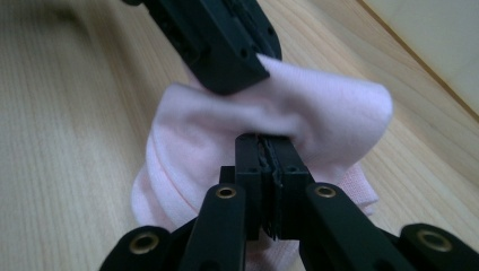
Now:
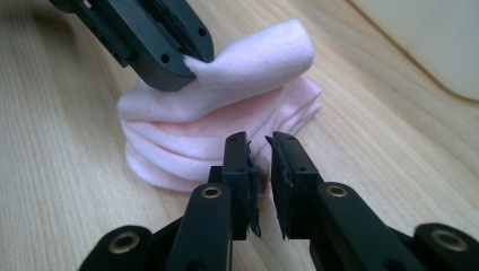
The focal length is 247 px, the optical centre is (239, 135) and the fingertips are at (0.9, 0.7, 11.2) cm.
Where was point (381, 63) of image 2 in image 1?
[417, 95]
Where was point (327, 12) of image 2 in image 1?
[358, 34]
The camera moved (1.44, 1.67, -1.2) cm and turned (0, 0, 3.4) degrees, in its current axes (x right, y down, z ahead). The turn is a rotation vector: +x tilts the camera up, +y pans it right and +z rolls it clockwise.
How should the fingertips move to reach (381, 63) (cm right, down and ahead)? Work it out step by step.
Same point in image 1: (417, 95)
Lens distortion: small
Without the rotation = (417, 95) rotated by (0, 0, -3.4) degrees = (414, 85)
Parallax in x = 414 − 381 = 33 px
Pixels from centre = 414 − 239 = 175 px
Depth = (focal length × move right − pixels from centre × move ahead) / parallax = (247 × 1.44 − 175 × (-1.2)) / 33 = (355.68 − (-210)) / 33 = 565.68 / 33 = 17.1 cm
Right of the camera = (x − centre x) × depth / focal length = (381 − 239) × 17.1 / 247 = 9.8 cm
Down from the camera = (y − centre y) × depth / focal length = (63 − 135) × 17.1 / 247 = -5.0 cm
From the fingertips = (right, down, depth) − fingertips = (9.8, -5.0, 17.1) − (0.9, 0.7, 11.2) = (8.9, -5.7, 5.9) cm
Would closing now pinch that exact spot? no
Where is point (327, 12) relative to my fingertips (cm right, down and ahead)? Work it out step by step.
Same point in image 1: (358, 34)
Lens distortion: small
Without the rotation = (358, 34) rotated by (0, 0, -3.4) degrees = (352, 27)
Parallax in x = 352 − 327 = 25 px
Pixels from centre = 352 − 239 = 113 px
Depth = (focal length × move right − pixels from centre × move ahead) / parallax = (247 × 1.44 − 113 × (-1.2)) / 25 = (355.68 − (-135.6)) / 25 = 491.28 / 25 = 19.7 cm
Right of the camera = (x − centre x) × depth / focal length = (327 − 239) × 19.7 / 247 = 7.0 cm
Down from the camera = (y − centre y) × depth / focal length = (12 − 135) × 19.7 / 247 = -9.8 cm
From the fingertips = (right, down, depth) − fingertips = (7.0, -9.8, 19.7) − (0.9, 0.7, 11.2) = (6.1, -10.5, 8.5) cm
Would closing now pinch that exact spot? no
